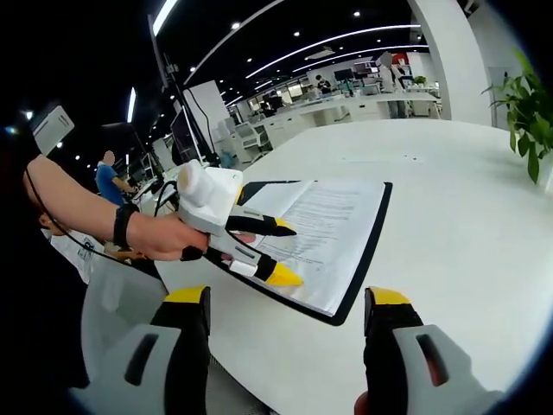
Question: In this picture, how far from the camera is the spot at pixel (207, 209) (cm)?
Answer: 18.9 cm

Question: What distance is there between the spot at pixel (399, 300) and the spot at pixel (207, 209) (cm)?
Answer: 20.0 cm

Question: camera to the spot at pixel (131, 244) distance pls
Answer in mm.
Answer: 181 mm

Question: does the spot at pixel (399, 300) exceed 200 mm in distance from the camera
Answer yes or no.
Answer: no

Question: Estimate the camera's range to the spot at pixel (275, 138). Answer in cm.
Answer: 291.1 cm

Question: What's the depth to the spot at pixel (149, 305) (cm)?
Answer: 26.2 cm

